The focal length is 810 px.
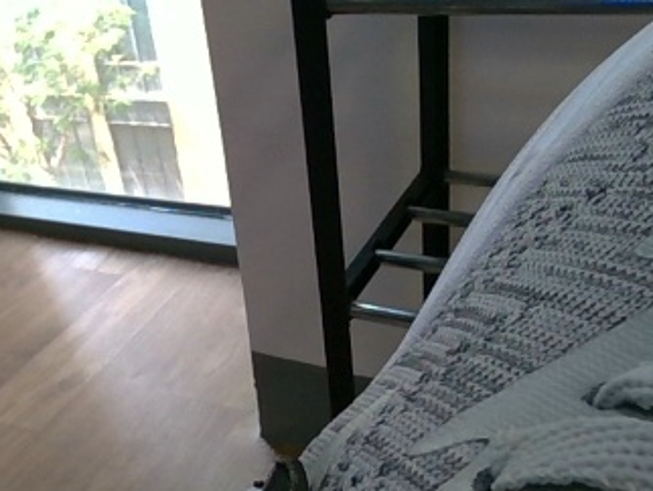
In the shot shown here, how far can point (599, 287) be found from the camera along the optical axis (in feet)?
0.308

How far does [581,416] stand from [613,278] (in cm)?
2.2

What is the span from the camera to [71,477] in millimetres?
1047

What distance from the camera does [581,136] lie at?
0.121 m

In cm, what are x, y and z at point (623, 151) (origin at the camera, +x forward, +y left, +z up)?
(11.2, -3.9, 1.2)

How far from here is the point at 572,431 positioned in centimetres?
7.3

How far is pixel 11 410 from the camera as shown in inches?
47.09

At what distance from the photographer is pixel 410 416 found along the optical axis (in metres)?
0.090

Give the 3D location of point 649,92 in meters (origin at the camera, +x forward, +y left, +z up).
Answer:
(0.119, -0.045, 0.021)

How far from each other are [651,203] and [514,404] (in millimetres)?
34

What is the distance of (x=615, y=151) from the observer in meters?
0.113

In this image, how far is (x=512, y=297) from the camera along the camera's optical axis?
99 mm

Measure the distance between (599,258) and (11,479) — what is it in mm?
1106

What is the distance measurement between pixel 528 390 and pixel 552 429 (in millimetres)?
10
